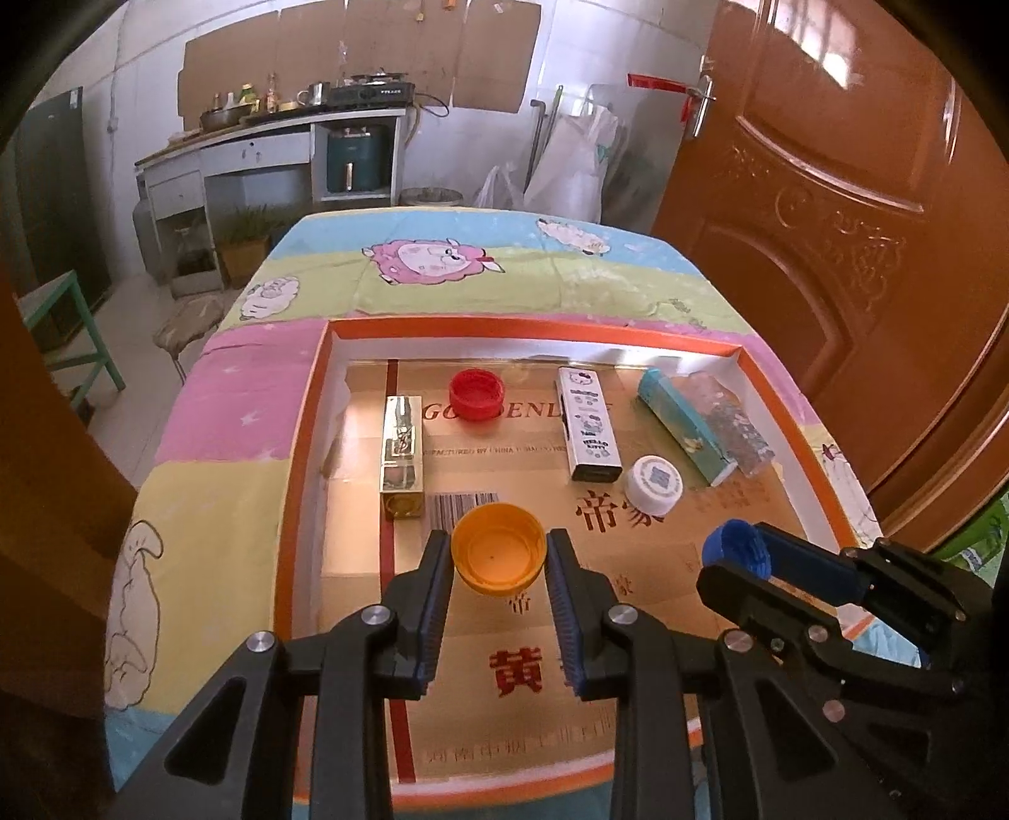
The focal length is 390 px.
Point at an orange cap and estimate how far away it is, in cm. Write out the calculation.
Pixel: (497, 557)
Edge pixels: (498, 502), (498, 597)
Size in pixels = 597 − 502 = 95 px
True size ≈ 3.1 cm
Distance from the camera = focal length × true size ÷ size in pixels = 390 × 3.1 ÷ 95 = 12.7 cm
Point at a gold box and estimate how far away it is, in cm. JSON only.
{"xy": [402, 455], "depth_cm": 16.4}
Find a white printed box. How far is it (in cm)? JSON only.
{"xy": [588, 433], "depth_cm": 19.7}
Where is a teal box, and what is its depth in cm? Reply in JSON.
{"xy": [683, 426], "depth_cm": 21.3}
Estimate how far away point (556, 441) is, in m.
0.208
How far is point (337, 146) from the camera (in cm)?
109.3
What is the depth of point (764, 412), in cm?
24.1
